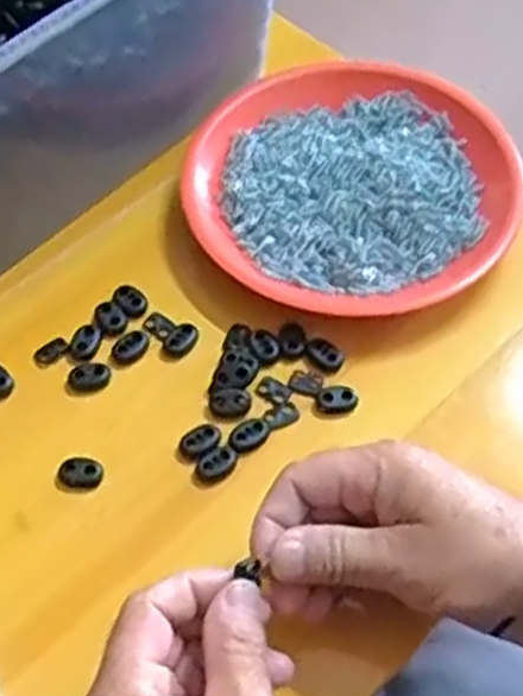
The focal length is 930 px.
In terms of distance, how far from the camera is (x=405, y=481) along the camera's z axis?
14.77 inches

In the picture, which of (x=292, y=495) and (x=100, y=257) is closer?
(x=292, y=495)

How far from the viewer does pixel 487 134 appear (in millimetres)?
550

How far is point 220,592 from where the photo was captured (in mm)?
371

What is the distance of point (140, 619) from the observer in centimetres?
35.5

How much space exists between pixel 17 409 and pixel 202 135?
0.198m

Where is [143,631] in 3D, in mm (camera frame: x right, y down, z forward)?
(-45, 107, 352)

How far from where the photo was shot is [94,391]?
496mm

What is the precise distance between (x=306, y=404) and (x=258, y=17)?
10.22 inches

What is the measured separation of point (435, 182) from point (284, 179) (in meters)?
0.089

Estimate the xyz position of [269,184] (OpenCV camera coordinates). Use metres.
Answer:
(0.005, -0.095, 0.547)

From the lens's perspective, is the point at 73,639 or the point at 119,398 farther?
the point at 119,398

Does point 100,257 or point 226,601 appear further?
point 100,257

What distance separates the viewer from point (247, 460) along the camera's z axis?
18.50 inches

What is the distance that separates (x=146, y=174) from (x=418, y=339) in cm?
20.2

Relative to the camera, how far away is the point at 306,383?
0.490 meters

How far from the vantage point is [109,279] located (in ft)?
1.756

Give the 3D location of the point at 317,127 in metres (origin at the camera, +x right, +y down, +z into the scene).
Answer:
(0.035, -0.135, 0.574)

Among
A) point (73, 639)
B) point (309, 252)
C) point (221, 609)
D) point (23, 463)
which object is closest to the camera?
point (221, 609)

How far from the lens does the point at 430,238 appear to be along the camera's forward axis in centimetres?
52.9

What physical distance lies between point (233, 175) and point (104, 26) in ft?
0.349

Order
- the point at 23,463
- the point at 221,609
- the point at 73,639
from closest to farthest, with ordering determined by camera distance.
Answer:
the point at 221,609 → the point at 73,639 → the point at 23,463

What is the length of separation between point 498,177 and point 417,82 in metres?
0.089
